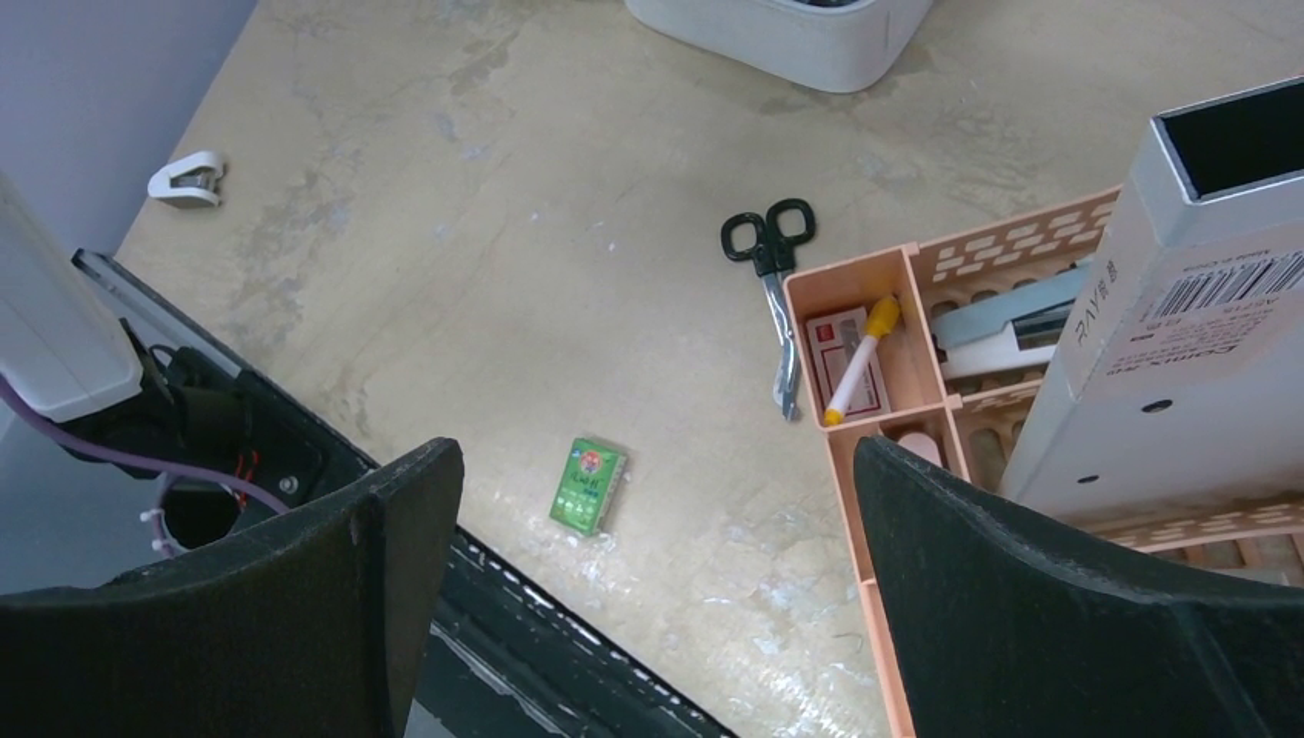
the small green box depth from viewpoint: 17 inches
length (the small green box): 2 inches
